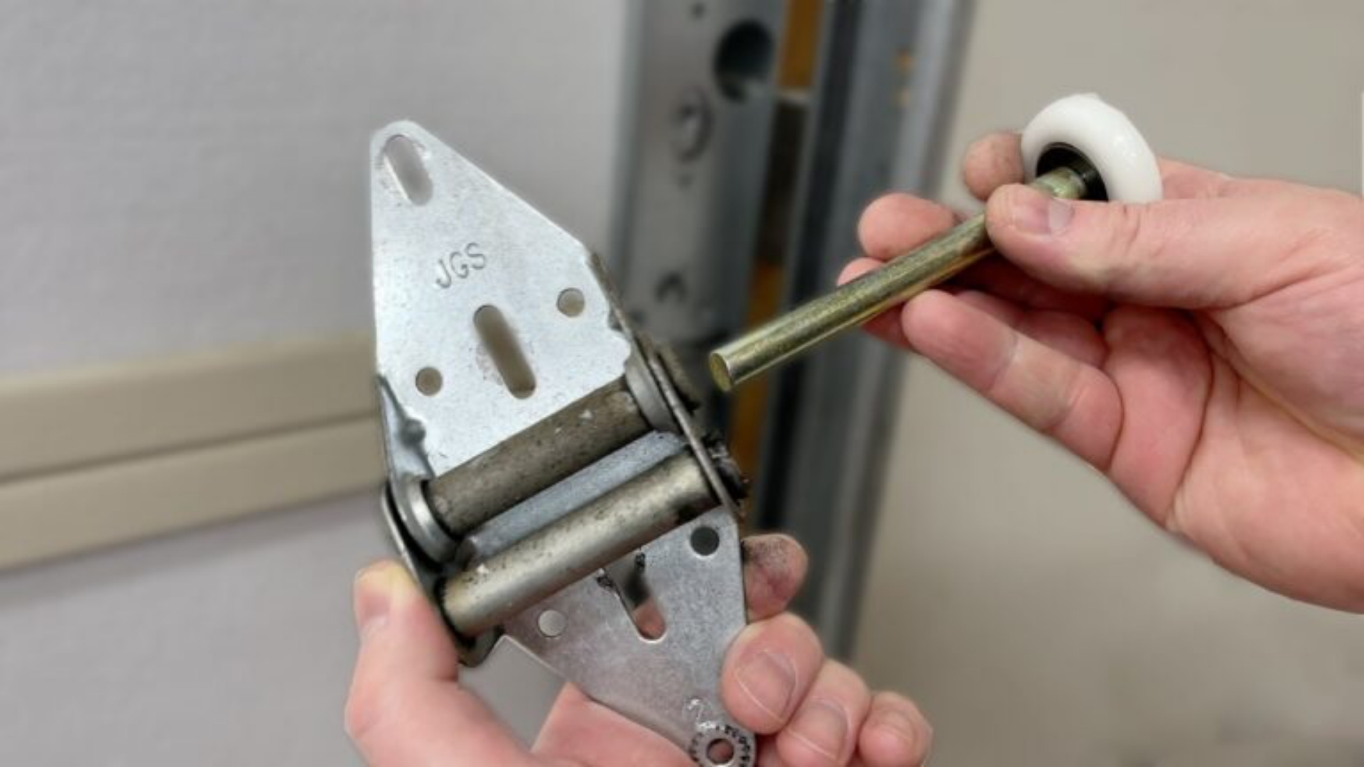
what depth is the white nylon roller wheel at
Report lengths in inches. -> about 13.6 inches
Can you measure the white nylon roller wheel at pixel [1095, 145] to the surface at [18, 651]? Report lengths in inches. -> about 11.6 inches
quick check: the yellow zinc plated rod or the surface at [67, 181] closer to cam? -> the yellow zinc plated rod
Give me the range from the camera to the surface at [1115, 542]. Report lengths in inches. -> about 18.2 inches
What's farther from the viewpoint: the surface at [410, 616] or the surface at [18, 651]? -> the surface at [18, 651]
